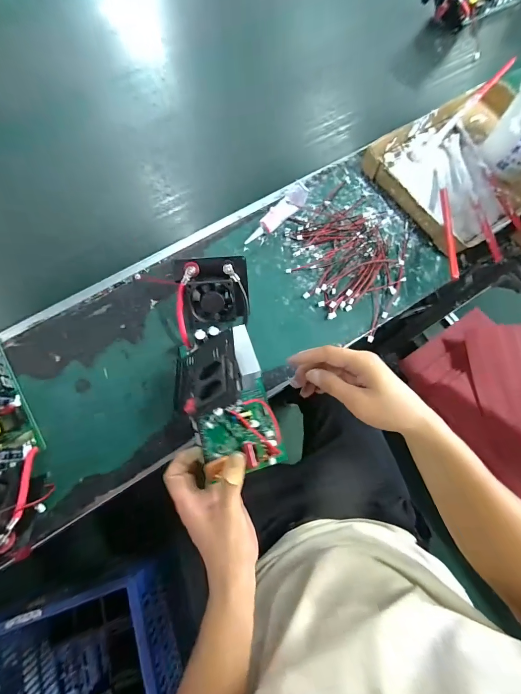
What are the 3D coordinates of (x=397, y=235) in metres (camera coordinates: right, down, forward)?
(0.223, -0.182, 0.492)

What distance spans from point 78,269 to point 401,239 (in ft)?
2.379

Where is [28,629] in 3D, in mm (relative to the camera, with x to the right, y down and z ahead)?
(-649, 791, 843)

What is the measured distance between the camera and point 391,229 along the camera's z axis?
0.496m

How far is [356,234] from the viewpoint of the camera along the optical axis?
0.478m

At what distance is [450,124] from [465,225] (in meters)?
0.206

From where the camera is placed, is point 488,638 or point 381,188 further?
point 381,188

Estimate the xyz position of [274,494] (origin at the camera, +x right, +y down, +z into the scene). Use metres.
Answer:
(0.022, 0.242, 0.494)

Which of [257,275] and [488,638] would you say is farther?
[257,275]

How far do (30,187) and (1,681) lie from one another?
3.956 feet

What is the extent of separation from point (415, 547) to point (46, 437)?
52.2 centimetres

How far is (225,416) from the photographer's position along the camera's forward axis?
0.380 m

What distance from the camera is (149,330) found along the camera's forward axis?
1.462 ft

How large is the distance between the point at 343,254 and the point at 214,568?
44.3 centimetres

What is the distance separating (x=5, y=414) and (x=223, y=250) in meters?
0.377

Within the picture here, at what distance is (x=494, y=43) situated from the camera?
689 mm

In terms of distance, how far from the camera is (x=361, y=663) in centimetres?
24.3

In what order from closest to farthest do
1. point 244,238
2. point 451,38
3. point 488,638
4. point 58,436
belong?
point 488,638, point 58,436, point 244,238, point 451,38

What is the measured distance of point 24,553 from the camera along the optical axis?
0.332m

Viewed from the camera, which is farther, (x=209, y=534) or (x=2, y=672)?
(x=2, y=672)

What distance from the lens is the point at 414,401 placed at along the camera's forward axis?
30.0 centimetres

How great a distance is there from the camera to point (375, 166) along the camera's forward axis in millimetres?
504

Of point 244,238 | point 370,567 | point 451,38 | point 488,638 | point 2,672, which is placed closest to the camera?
point 488,638
